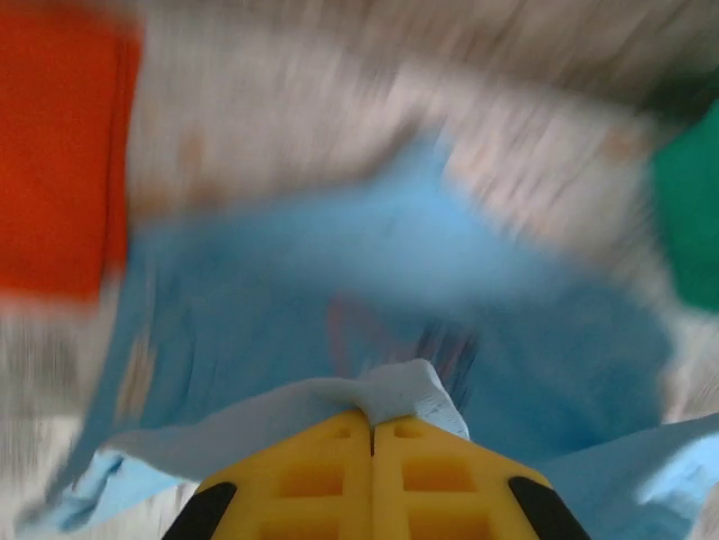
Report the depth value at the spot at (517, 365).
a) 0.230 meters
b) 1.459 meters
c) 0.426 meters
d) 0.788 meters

c

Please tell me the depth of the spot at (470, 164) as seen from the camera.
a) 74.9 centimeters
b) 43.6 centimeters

b

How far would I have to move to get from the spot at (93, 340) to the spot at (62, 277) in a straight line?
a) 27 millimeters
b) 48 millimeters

b

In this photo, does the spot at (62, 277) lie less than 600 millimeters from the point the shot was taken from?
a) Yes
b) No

a

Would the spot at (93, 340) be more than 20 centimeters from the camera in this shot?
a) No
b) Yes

b

